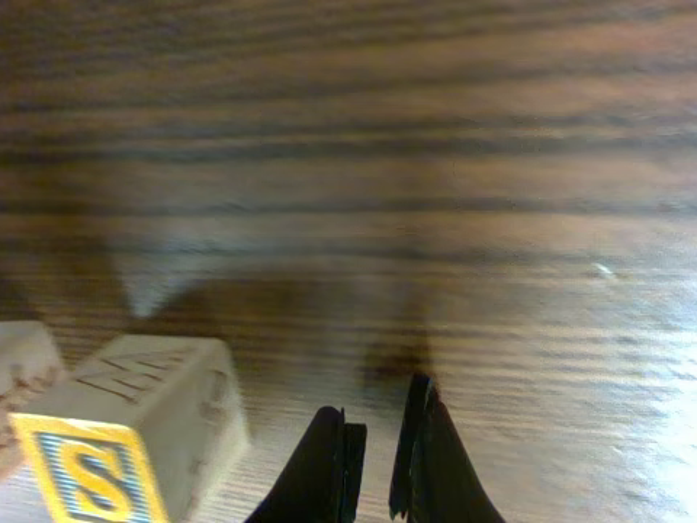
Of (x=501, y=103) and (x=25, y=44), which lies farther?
(x=25, y=44)

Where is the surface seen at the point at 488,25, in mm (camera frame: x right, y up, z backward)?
(21, 36, -71)

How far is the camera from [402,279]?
0.294 ft

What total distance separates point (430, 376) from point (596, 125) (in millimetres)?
54

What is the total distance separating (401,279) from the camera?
9.0 centimetres

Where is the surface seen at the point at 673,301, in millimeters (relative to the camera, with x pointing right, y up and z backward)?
(54, -7, -77)

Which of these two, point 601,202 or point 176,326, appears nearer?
point 601,202

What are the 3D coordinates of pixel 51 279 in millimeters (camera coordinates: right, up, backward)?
(-74, -4, -117)

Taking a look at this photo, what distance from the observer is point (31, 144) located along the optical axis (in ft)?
0.340

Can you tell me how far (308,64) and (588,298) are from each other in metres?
0.063

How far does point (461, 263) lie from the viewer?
0.280ft

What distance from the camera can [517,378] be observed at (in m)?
0.090

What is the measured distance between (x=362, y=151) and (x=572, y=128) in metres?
0.034

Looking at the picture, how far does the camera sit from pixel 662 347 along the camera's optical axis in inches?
3.15

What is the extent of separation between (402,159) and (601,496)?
78mm

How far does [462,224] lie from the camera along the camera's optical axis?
0.272 feet

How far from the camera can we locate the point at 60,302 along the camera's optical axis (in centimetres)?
11.9

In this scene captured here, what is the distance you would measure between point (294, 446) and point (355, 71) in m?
0.084

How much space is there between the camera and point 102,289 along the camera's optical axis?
11.3 cm

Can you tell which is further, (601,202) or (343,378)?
(343,378)

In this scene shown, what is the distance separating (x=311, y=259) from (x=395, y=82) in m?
0.037
